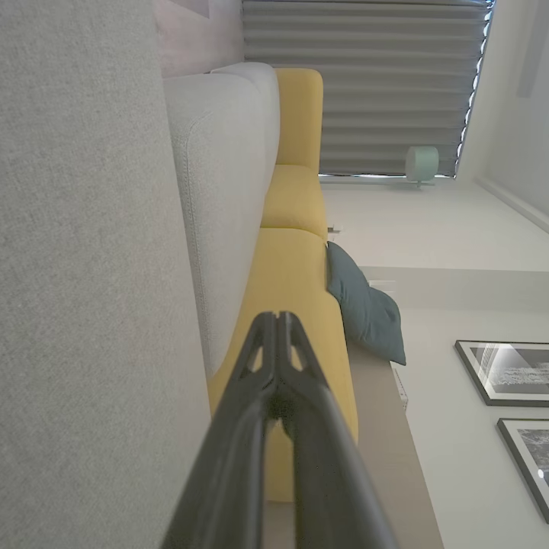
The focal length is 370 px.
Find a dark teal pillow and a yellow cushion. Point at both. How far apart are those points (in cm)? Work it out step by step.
Dark teal pillow: pixel (370, 313), depth ≈ 145.0 cm
Yellow cushion: pixel (286, 280), depth ≈ 132.3 cm
Difference across the image ≈ 35.5 cm
Depth difference = 145.0 − 132.3 = 12.7 cm
Distance = √(difference across the image² + depth difference²) = √(35.5² + 12.7²) = 37.7 cm
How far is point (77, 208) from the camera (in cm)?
20.7
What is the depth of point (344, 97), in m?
3.417
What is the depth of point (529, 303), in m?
2.159
